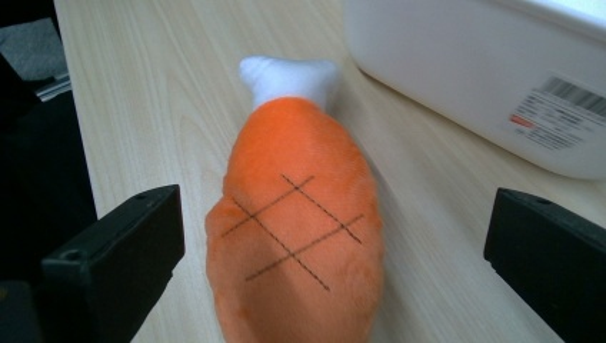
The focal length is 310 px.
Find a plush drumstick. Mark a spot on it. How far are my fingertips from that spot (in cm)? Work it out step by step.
Where the fingertips would meet: at (327, 189), depth ≈ 11.2 cm
Plush drumstick: at (296, 215), depth ≈ 11.8 cm
Ahead = object depth − fingertip depth = 11.8 − 11.2 = 0.6 cm
Right of the fingertips ≈ -1.1 cm
Down from the fingertips ≈ 1.0 cm
Straight-line distance = √(ahead² + right² + down²) = √(0.6² + (-1.1)² + 1.0²) = 1.6 cm
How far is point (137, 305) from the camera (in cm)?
6.7
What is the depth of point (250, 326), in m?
0.11
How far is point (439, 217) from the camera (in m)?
0.16
